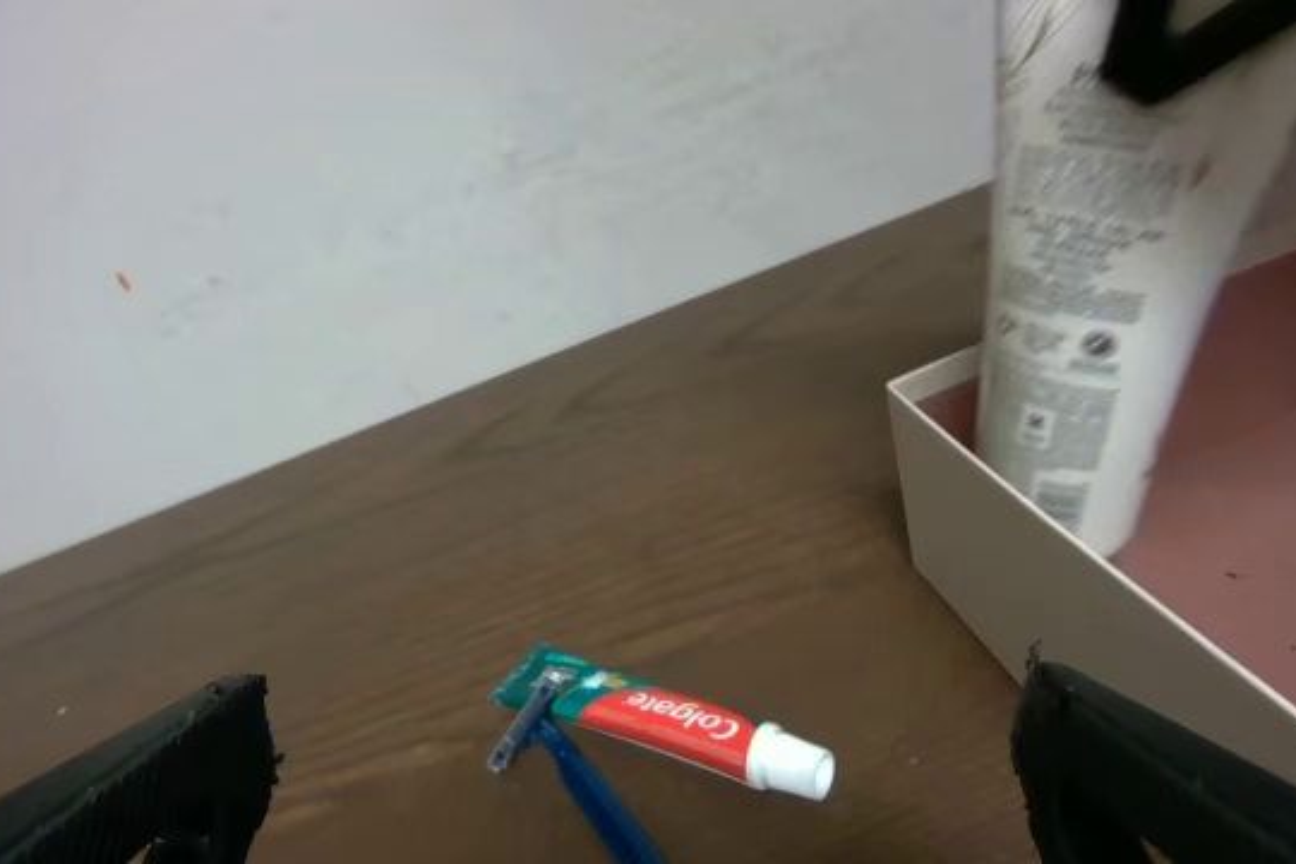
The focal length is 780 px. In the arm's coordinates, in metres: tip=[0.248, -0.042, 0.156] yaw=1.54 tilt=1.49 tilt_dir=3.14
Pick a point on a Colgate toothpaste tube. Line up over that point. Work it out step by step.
Colgate toothpaste tube: pixel (608, 704)
Spot straight below the gripper: below the picture
Offset right in the picture ≈ -0.050 m
Offset up in the picture ≈ 0.135 m
Picture right, in the arm's axes = (cos(yaw), sin(yaw)) = (cos(1.54), sin(1.54)) = (0.031, 1.000)
Picture up, in the arm's axes = (-sin(yaw), cos(yaw)) = (-1.000, 0.031)
Move = offset right · picture right + offset up · picture up = -0.050 · (0.031, 1.000) + 0.135 · (-1.000, 0.031) = (-0.137, -0.046) m
Target = tip + move = (0.248, -0.042) + (-0.137, -0.046) = (0.111, -0.088) m
Length of the move = √((-0.137)² + (-0.046)²) = 0.145 m
Lined up before moving (within 0.02 m)? 0.145 ≥ 0.02, so no
